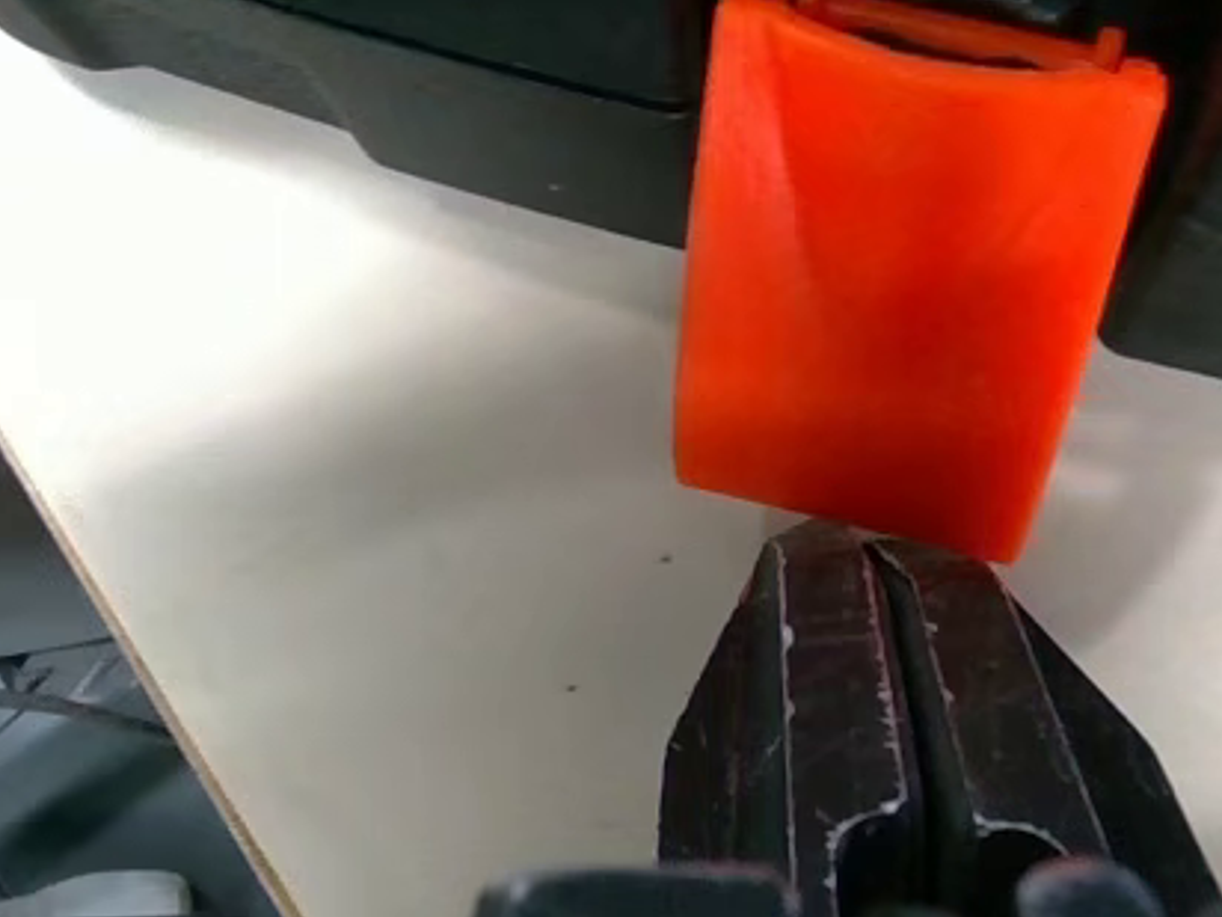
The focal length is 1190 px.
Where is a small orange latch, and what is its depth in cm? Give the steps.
Pixel: (917, 173)
Endpoints: (691, 205), (1103, 307)
Apparent size = √((1103 - 691)² + (307 - 205)²) = 424 px
Actual size ≈ 2.8 cm
Depth = focal length · actual size / apparent size = 1190 · 2.8 / 424 = 7.9 cm
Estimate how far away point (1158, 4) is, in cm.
7.2
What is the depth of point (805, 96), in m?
0.07
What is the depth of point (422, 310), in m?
0.12
